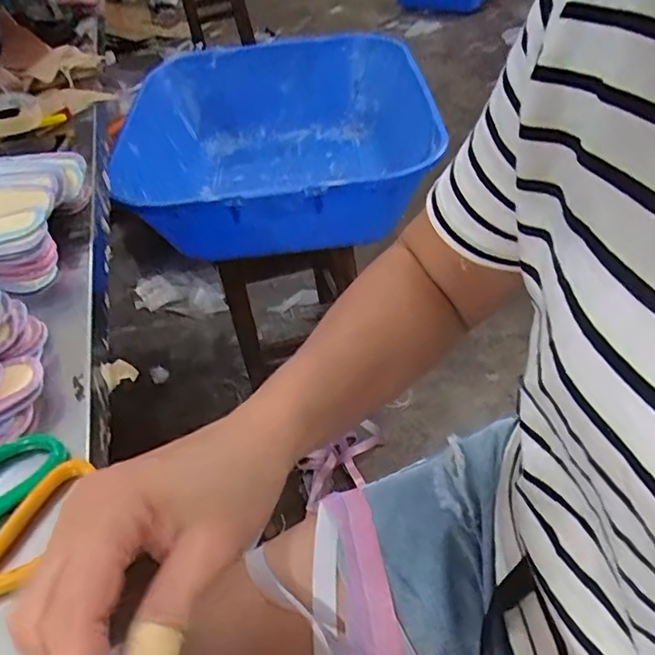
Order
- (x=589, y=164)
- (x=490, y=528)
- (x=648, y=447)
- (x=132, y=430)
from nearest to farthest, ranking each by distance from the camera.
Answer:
(x=648, y=447) < (x=589, y=164) < (x=490, y=528) < (x=132, y=430)

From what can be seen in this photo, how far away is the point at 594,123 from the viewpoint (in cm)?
22.3

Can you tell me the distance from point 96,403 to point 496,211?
31.5 cm

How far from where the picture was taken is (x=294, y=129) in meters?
1.190

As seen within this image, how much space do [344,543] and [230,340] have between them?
1.103 metres

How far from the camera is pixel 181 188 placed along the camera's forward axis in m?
1.069

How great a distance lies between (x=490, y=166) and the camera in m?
0.291

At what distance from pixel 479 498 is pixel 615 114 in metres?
0.282

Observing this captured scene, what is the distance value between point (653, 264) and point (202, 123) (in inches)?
43.39

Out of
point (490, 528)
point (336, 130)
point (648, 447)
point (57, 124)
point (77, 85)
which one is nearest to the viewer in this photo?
point (648, 447)

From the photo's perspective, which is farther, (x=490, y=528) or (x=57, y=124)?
(x=57, y=124)

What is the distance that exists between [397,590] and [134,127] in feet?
2.553

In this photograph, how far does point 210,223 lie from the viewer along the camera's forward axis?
783mm

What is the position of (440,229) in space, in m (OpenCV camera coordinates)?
(0.067, -0.058, 0.332)

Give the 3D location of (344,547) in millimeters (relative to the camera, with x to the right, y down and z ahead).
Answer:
(13, 166, 426)

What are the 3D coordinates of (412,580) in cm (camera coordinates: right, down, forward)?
(6.1, 18.1, 40.4)

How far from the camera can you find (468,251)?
32.4cm

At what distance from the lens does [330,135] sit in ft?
3.889

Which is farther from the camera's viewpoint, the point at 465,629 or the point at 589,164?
the point at 465,629

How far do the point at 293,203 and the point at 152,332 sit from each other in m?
0.843

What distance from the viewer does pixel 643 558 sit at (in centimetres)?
21.4

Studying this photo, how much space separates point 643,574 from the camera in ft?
0.726

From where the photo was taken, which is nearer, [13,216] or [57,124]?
[13,216]
